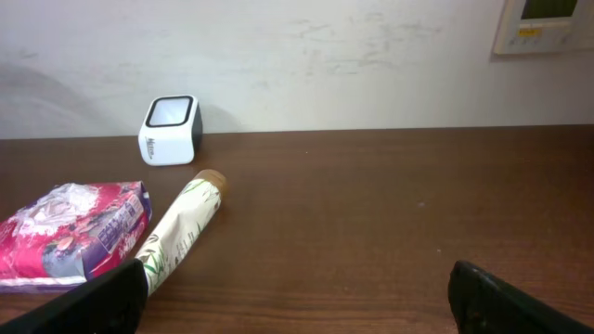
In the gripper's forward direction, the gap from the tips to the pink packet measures 0.156 metres.
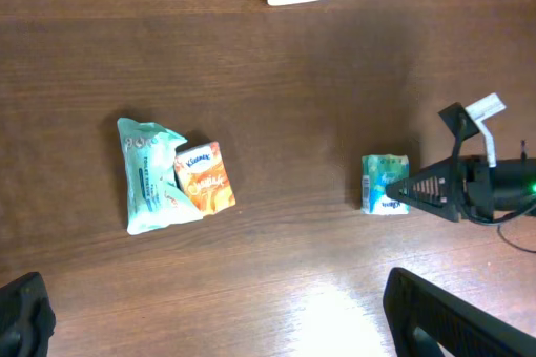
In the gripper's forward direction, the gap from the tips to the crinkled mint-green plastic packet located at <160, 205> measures 0.231 metres.
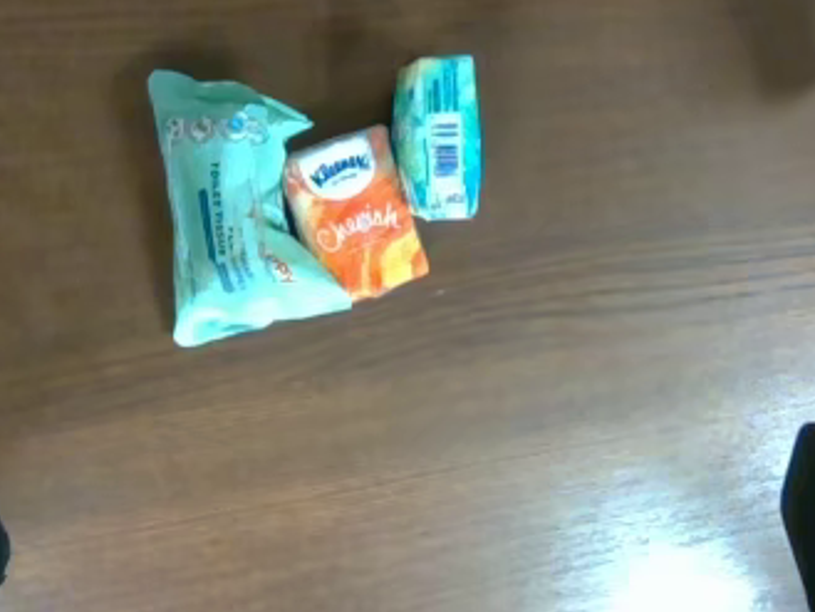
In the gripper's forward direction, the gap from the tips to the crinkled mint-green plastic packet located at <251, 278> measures 0.230 metres.
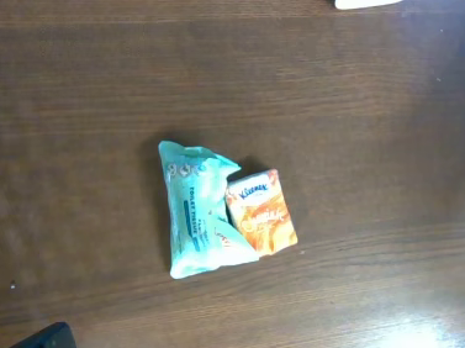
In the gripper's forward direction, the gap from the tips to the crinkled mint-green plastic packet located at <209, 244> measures 0.231 metres.
